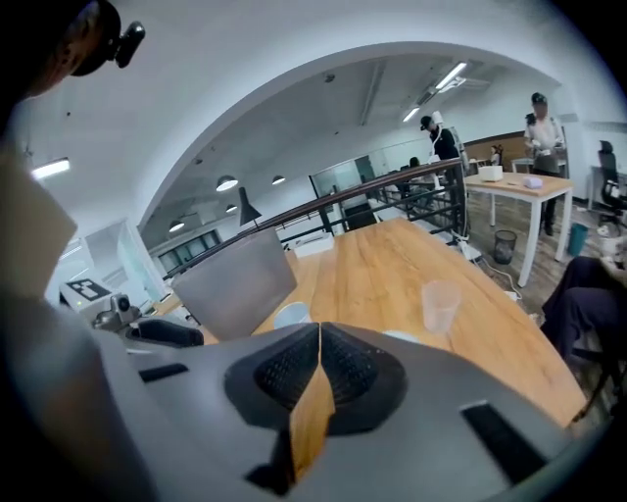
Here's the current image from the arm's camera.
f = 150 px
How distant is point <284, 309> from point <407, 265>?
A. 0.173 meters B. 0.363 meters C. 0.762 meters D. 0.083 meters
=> B
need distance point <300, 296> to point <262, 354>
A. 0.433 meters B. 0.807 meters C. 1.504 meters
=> A
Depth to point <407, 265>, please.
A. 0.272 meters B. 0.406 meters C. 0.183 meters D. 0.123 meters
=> B
